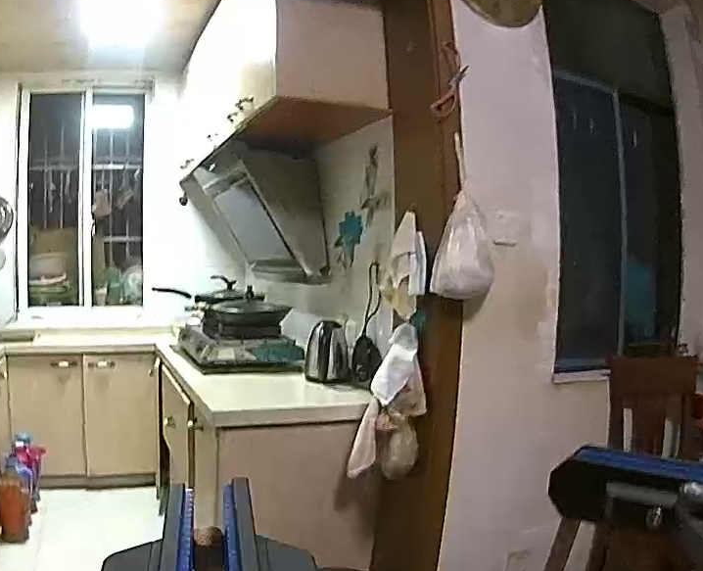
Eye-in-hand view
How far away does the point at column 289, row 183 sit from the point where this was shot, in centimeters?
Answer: 227.3 cm
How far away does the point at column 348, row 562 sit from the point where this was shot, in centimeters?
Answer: 177.1 cm
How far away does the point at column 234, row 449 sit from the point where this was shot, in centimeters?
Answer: 157.9 cm
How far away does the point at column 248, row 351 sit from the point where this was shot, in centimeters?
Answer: 214.3 cm
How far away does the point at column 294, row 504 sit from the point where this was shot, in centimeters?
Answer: 167.0 cm
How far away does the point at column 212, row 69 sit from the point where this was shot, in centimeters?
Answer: 237.4 cm
